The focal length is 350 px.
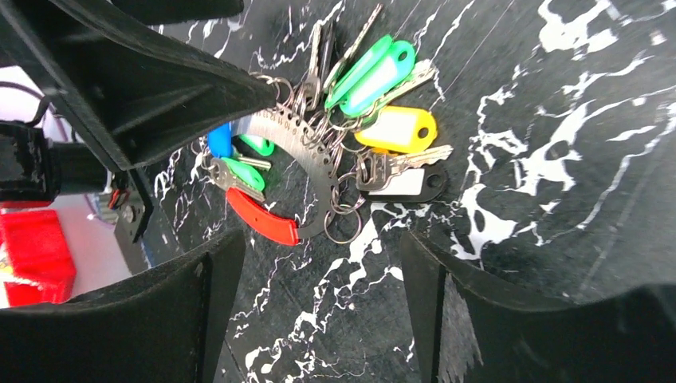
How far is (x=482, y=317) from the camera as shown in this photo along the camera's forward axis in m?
0.065

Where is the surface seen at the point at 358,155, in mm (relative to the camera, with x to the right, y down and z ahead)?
(11, -21, 186)

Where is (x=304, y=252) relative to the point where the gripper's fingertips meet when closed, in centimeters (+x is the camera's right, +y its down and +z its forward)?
(-1.5, 2.1, 8.2)

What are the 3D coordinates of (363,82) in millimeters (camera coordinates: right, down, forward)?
(13, -57, 176)

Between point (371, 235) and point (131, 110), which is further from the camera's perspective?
point (371, 235)

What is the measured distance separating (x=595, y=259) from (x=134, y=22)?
0.652 feet

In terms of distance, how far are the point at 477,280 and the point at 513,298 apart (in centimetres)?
1.6

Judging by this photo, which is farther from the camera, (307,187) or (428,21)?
(307,187)

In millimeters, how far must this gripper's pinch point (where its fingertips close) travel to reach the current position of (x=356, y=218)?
56

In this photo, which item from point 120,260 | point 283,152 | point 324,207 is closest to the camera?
point 324,207

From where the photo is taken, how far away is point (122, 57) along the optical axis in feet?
0.442

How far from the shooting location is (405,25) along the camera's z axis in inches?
6.83

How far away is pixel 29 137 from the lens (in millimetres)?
346

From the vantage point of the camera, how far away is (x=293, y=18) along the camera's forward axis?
22.0 centimetres

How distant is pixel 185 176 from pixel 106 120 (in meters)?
0.187

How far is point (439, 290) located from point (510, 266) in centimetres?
7.8

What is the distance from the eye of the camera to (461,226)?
0.537 feet

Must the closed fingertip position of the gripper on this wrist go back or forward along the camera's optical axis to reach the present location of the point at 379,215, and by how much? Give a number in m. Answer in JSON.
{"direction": "forward", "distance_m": 0.043}

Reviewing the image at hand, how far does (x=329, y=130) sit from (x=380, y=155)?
0.124 ft

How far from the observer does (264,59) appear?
0.242 meters

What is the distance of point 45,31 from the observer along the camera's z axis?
0.376ft

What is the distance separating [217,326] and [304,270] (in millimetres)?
123

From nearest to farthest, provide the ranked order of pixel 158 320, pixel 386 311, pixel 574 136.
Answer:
pixel 158 320, pixel 574 136, pixel 386 311

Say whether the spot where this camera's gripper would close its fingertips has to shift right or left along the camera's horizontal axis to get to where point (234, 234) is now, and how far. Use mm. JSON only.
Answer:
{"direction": "left", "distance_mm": 33}

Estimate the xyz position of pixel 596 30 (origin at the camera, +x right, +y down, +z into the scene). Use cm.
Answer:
(9.5, -6.1, 12.6)

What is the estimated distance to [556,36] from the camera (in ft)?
0.440

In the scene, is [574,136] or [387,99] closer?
[574,136]
